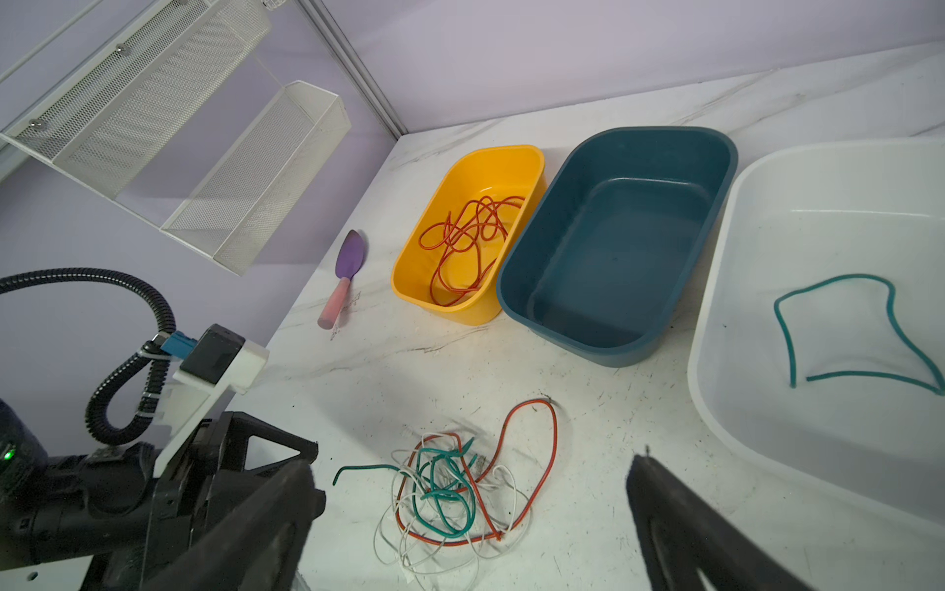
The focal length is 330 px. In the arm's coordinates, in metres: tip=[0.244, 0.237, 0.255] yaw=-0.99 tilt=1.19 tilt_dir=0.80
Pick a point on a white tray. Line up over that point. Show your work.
White tray: at (832, 210)
Spot straight below the gripper: (613, 529)
Offset right in the image ≈ 0.240 m
Offset up in the image ≈ 0.202 m
Image right, in the arm's axes = (cos(yaw), sin(yaw)) = (cos(-0.99), sin(-0.99)) = (0.549, -0.836)
Image up, in the arm's axes = (-sin(yaw), cos(yaw)) = (0.836, 0.549)
Move = offset right × image right + offset up × image up = 0.240 × (0.549, -0.836) + 0.202 × (0.836, 0.549) = (0.301, -0.090) m
Target = tip + move = (0.244, 0.237) + (0.301, -0.090) = (0.545, 0.147) m
Distance to move = √(0.301² + (-0.090)²) = 0.314 m
Lined up already (within 0.02 m)? 0.314 ≥ 0.02, so no
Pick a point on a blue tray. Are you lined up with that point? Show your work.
Blue tray: at (595, 272)
Spot straight below the gripper: (613, 529)
Offset right in the image ≈ 0.044 m (as if seen from straight overhead; perspective puts the point's pixel left of the landing spot)
Offset up in the image ≈ 0.221 m
Image right, in the arm's axes = (cos(yaw), sin(yaw)) = (cos(-0.99), sin(-0.99)) = (0.549, -0.836)
Image up, in the arm's axes = (-sin(yaw), cos(yaw)) = (0.836, 0.549)
Move = offset right × image right + offset up × image up = 0.044 × (0.549, -0.836) + 0.221 × (0.836, 0.549) = (0.209, 0.085) m
Target = tip + move = (0.244, 0.237) + (0.209, 0.085) = (0.453, 0.322) m
Distance to move = √(0.209² + 0.085²) = 0.226 m
Lined up (within 0.02 m)? 0.226 ≥ 0.02, so no
